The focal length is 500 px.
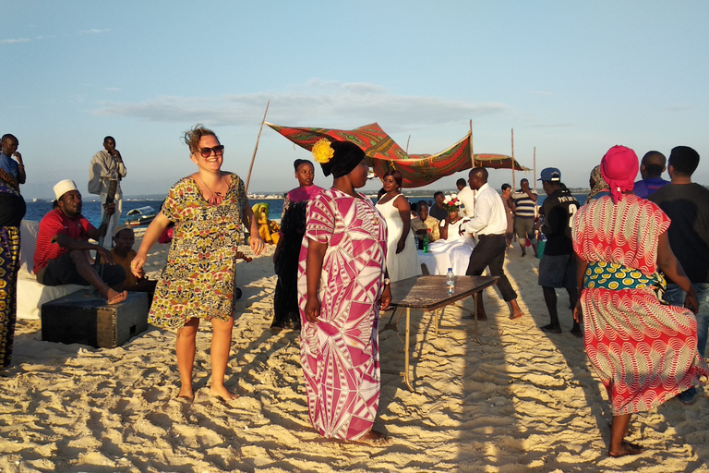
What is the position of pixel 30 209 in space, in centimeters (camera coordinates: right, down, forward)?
(-5006, -420, 7756)

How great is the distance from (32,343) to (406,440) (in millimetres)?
4022

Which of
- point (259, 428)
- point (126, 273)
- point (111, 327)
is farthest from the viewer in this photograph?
point (126, 273)

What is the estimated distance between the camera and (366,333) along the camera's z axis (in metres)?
3.17

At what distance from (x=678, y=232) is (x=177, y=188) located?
12.6 feet

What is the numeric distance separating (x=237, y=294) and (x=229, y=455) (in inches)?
177

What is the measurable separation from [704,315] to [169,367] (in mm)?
4509

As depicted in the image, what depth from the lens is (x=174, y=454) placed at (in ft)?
9.98

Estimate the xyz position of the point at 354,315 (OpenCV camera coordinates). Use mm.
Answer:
(3, 490, 3121)

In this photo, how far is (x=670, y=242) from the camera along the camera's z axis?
4039 mm

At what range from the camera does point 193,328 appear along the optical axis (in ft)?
12.2

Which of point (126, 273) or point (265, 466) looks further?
point (126, 273)

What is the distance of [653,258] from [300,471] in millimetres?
2364

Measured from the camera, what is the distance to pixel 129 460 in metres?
2.95

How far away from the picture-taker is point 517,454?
3.10 meters

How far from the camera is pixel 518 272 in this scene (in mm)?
10508

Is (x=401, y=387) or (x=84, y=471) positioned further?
(x=401, y=387)

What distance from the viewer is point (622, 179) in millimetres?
2951

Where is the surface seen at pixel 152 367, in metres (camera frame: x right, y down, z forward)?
(-1.82, 1.18, 4.54)

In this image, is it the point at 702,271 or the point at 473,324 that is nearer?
the point at 702,271

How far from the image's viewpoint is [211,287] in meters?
3.58

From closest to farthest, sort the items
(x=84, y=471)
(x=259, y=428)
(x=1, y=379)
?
(x=84, y=471), (x=259, y=428), (x=1, y=379)

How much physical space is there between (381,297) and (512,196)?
1017cm
